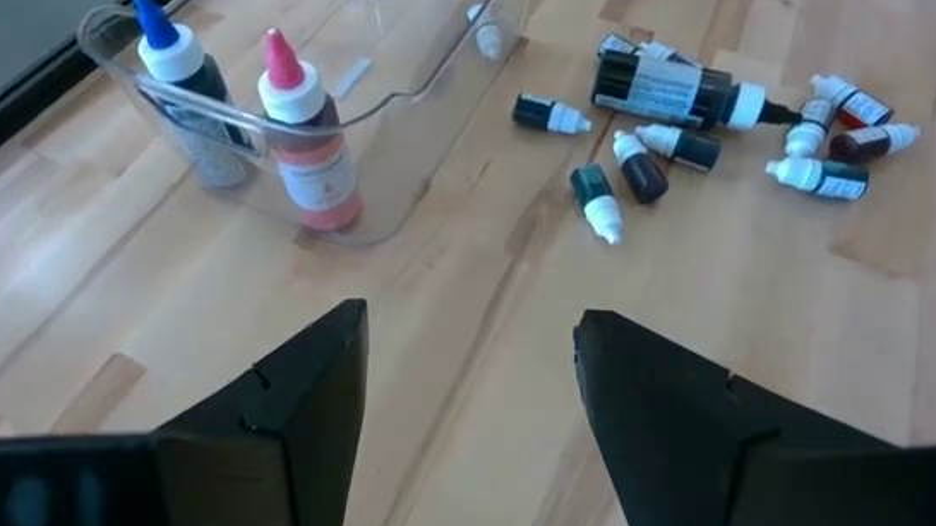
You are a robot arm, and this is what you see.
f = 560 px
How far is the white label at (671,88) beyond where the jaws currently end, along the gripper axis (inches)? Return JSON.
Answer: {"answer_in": 9.4}
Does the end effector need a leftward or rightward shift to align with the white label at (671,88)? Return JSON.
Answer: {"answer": "right"}
